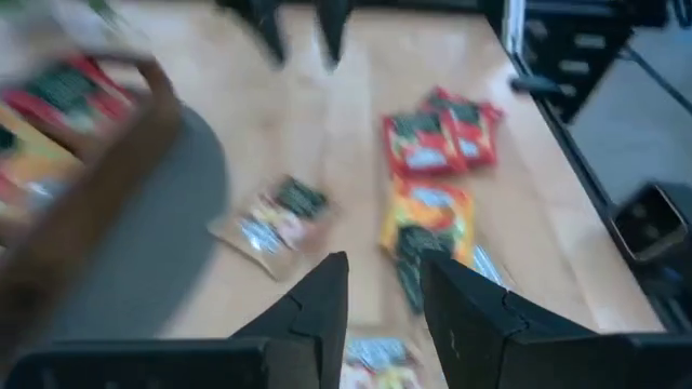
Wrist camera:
Q1. Estimate the distance between the camera and the spot at 223,41. [centimeters] No need to be exact. Digits only.
A1. 44

Q2. What distance is the spot at 563,27 from the camera at in centimeters? No need to be exact. Digits only.
A2. 54

Q3. Give me the depth of the spot at 471,148. [centimeters] No need to be exact. Digits only.
A3. 31

Q4. Say how far the spot at 470,320 is from the spot at 362,161. [centimeters] No need to be exact. Digits only.
A4. 24

Q5. i need the depth for the spot at 118,265
[centimeters] No need to be exact. Digits only.
A5. 23

